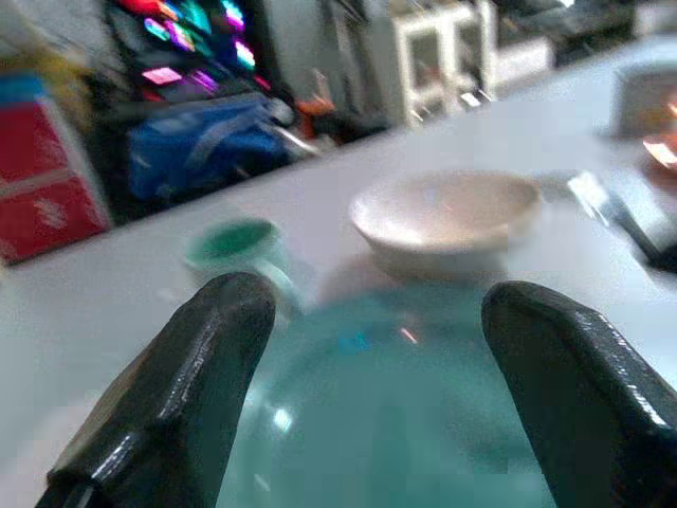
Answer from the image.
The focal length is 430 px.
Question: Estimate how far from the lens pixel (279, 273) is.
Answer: 31.1 centimetres.

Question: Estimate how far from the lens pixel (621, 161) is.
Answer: 51.1 centimetres.

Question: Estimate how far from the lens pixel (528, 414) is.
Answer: 8.3 centimetres.

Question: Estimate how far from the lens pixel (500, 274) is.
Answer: 35.6 centimetres.

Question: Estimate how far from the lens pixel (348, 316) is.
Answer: 30.4 centimetres.

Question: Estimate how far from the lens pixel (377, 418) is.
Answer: 25.0 centimetres.

